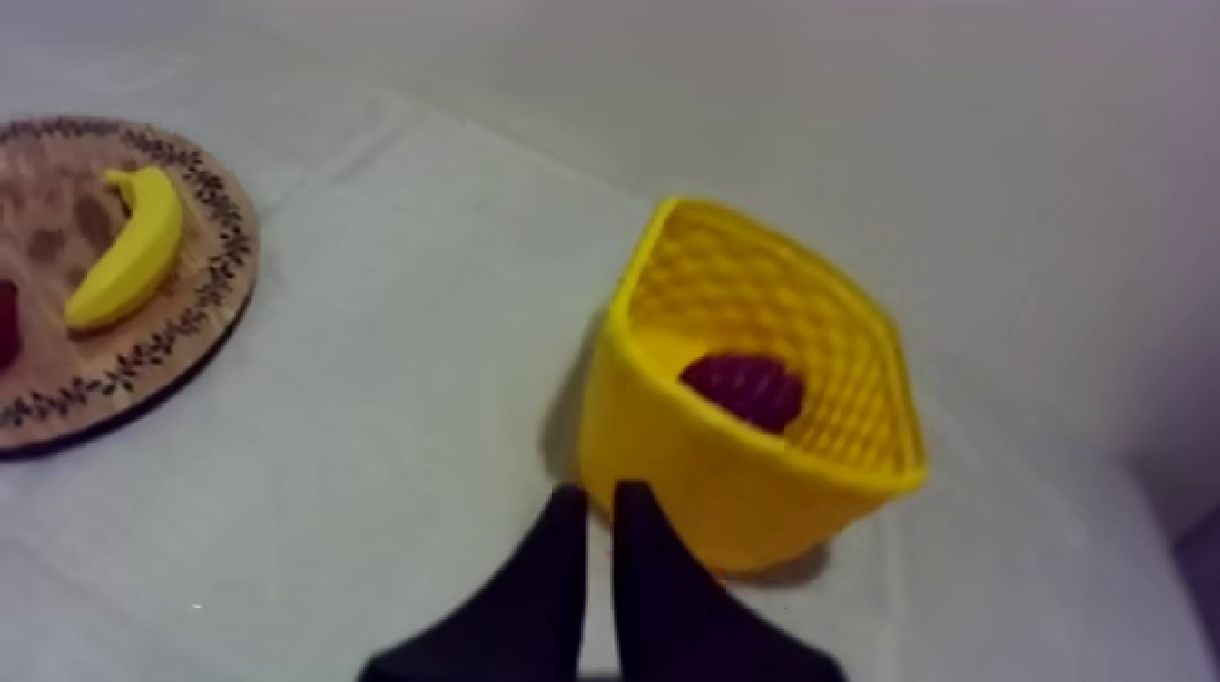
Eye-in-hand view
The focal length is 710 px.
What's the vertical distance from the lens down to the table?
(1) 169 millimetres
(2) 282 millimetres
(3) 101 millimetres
2
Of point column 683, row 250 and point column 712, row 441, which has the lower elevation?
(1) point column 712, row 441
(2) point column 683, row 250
2
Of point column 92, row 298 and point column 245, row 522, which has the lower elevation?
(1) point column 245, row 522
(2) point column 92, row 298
1
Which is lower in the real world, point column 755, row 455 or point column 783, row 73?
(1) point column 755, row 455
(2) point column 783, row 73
1
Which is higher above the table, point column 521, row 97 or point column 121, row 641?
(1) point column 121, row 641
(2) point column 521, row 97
2
